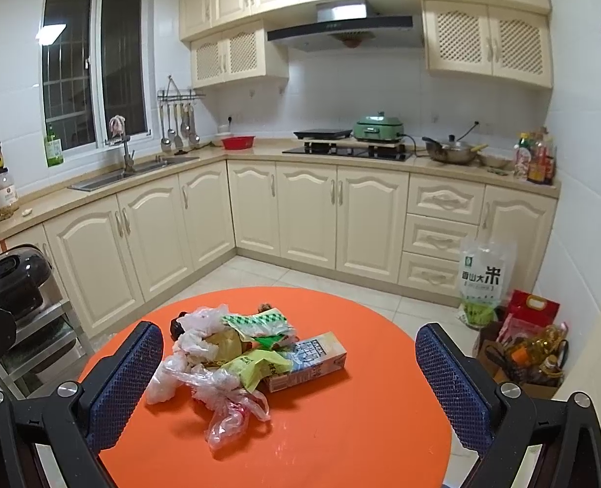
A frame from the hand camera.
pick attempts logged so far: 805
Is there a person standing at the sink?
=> No, nobody is at the sink.
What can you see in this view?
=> An orange table with plastic bags and a carton on it, cream cabinets, a sink, hanging utensils, a stove, a range hood, bottles and two gripper arms.
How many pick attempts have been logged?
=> 805 pick attempts have been logged so far.
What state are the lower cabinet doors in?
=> All shut
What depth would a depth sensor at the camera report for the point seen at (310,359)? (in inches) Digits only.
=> 15.2
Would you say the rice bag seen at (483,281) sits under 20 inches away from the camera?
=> no
